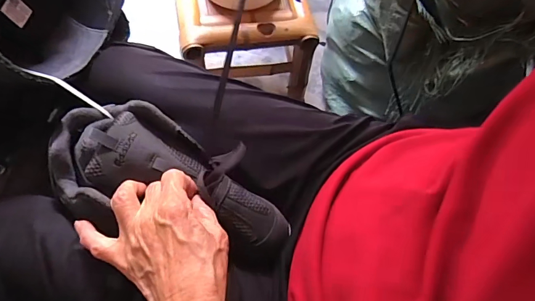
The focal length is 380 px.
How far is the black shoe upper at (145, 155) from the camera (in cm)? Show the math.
Edge pixels: (55, 193), (281, 213)
Physical size ≈ 22.1 cm
Apparent size = sqrt((281 - 55)^2 + (213 - 193)^2) = 227 px
Depth = focal length * physical size / apparent size = 380 * 22.1 / 227 = 37.0 cm
